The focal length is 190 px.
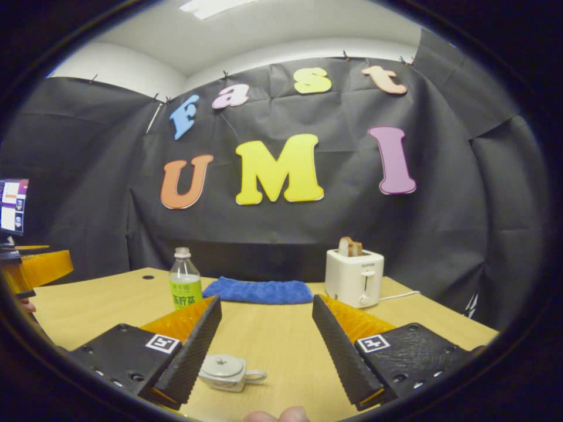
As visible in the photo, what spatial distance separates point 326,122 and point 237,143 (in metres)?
0.416

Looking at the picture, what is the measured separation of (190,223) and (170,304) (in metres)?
0.445

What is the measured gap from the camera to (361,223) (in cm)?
61.3

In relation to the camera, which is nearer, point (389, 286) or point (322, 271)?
point (389, 286)

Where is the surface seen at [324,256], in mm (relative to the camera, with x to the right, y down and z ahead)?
(156, 183, 639)

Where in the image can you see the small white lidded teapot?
(228,372)

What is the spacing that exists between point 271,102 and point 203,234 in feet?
2.623

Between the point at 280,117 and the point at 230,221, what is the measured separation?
582 mm

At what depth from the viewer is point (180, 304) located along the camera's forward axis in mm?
258

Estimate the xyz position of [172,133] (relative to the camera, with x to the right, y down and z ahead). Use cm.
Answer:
(-66.9, -55.8, 92.8)

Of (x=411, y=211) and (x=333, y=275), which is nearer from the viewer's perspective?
(x=333, y=275)

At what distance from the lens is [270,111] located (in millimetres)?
789

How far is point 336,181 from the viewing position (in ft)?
2.134

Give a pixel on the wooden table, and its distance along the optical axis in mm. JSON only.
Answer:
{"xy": [272, 340], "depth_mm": 288}

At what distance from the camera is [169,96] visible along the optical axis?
1.104 m

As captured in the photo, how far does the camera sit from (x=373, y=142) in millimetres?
606

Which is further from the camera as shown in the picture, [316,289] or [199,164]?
[199,164]

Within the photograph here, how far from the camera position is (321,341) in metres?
0.276

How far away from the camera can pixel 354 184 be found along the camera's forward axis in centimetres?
62.5
